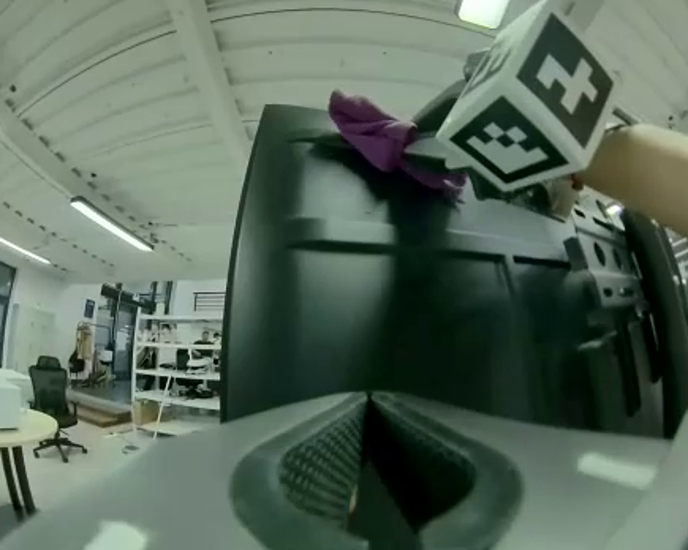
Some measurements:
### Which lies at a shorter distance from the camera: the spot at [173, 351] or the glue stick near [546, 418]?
Can't see any glue stick

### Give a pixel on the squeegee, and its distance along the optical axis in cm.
Squeegee not found

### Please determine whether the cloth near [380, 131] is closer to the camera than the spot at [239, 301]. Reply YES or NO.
NO

